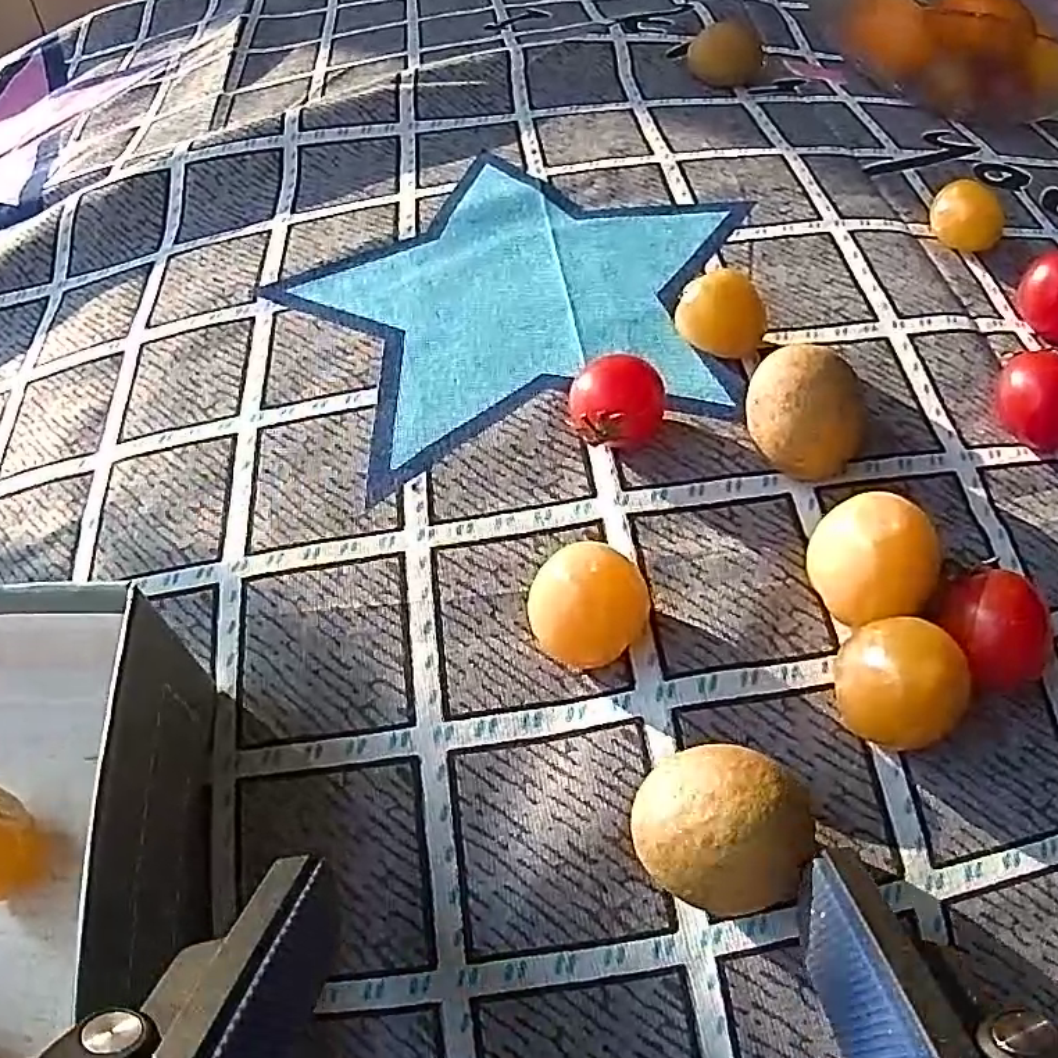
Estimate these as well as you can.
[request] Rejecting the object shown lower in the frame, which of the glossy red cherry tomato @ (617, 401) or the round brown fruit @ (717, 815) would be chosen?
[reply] the glossy red cherry tomato
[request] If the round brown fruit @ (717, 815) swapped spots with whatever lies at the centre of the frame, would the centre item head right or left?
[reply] right
